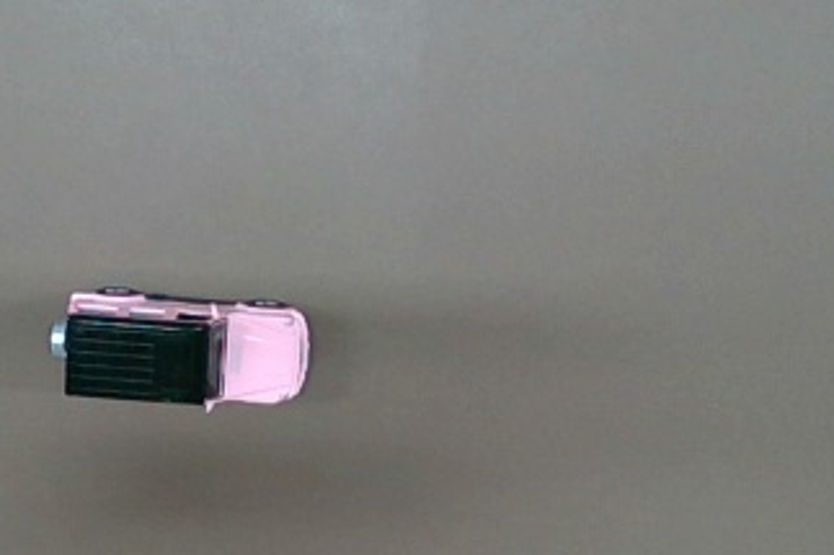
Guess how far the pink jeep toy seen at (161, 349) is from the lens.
Roughly 49.2 centimeters.
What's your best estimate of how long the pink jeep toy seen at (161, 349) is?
Roughly 13.0 centimeters.
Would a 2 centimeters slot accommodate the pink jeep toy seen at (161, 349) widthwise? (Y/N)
N.
